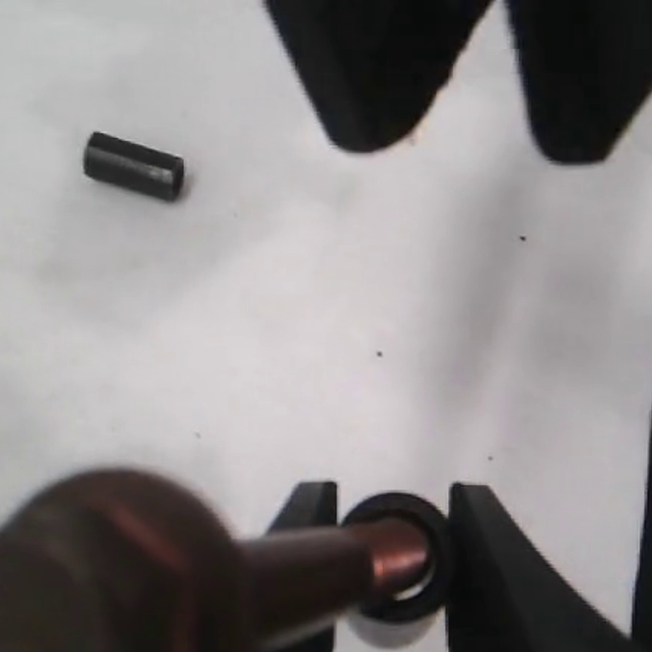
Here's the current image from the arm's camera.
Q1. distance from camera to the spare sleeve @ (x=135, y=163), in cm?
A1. 27.6 cm, roughly.

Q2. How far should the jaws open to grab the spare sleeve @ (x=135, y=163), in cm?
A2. 1.6 cm wide.

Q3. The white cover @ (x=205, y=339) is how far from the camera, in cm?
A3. Estimated at 26.7 cm.

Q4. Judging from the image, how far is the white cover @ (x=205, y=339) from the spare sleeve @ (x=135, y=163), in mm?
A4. About 70 mm.

